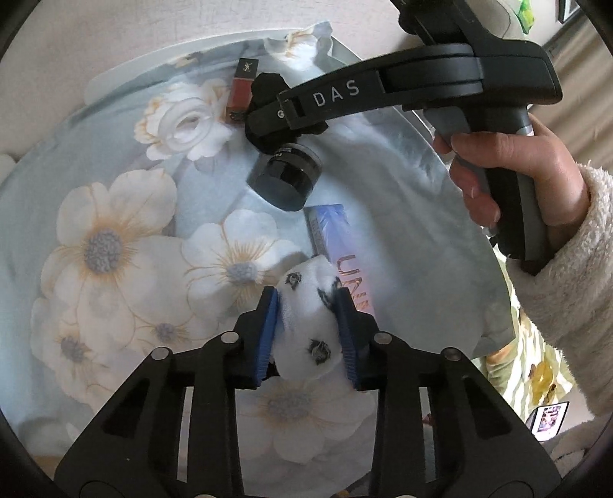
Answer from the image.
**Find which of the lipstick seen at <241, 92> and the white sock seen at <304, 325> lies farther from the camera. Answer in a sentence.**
That would be the lipstick.

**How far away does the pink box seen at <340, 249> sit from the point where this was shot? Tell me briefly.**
0.153 m, roughly.

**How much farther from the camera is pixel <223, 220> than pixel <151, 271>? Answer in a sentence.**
Pixel <223, 220> is 0.022 m farther back.

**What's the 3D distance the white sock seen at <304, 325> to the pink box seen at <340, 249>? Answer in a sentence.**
It comes to 0.067 m.

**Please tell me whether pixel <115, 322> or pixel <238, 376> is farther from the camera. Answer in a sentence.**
My answer is pixel <115, 322>.

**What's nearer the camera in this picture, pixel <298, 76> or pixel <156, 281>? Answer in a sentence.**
That would be pixel <156, 281>.

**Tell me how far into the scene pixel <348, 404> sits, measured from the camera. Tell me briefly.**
Approximately 0.130 m.

